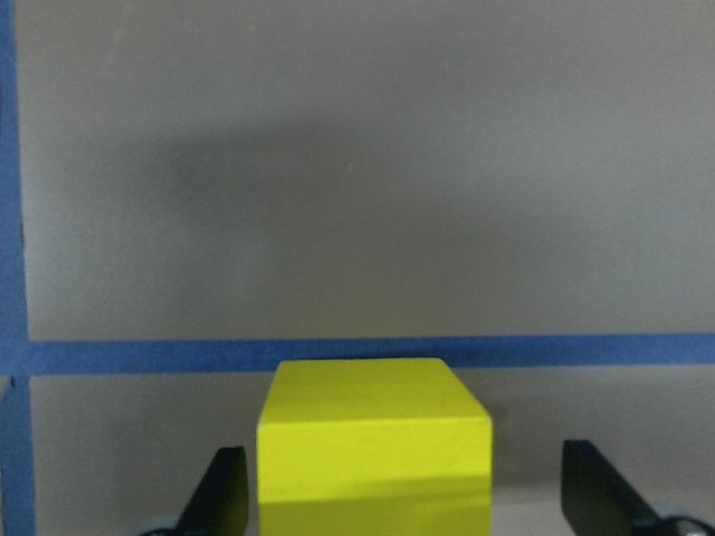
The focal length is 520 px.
i need the depth for the surface at x=84, y=178
(Unit: centimeters) Tell me briefly.
Maybe 15.0 cm.
quick q: the surface at x=440, y=426 farther from cam than the surface at x=350, y=295? Return a boolean.
false
Say the depth of the surface at x=423, y=55. (Unit: centimeters) Tell me briefly.
Somewhere near 15.3 cm.
Which is closer to where the photo was taken from, the surface at x=352, y=475 or the surface at x=525, y=36? Tell me briefly.
The surface at x=352, y=475 is closer to the camera.
Work out how far the surface at x=55, y=375 is from the camera's viewpoint. (Unit: centimeters) Tell me briefly.
About 15.4 cm.
